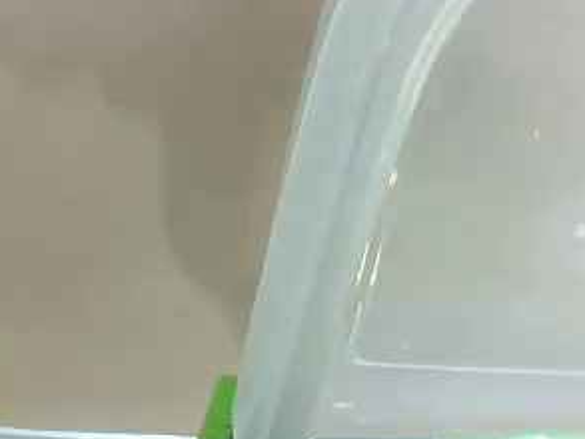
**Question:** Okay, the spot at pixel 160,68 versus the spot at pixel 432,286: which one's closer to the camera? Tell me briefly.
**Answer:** Should be the spot at pixel 160,68.

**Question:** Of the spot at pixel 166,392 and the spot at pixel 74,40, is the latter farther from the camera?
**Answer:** nope

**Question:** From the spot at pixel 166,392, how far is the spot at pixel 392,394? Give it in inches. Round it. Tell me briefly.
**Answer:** Approximately 3 inches.

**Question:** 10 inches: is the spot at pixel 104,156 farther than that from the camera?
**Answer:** nope

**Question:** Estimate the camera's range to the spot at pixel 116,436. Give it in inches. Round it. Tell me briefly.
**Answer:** Somewhere near 9 inches.

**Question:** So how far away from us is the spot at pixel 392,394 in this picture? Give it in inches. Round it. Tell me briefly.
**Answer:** The depth is 9 inches.

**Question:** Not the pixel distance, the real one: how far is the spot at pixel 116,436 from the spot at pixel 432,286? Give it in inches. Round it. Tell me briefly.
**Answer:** My estimate is 5 inches.

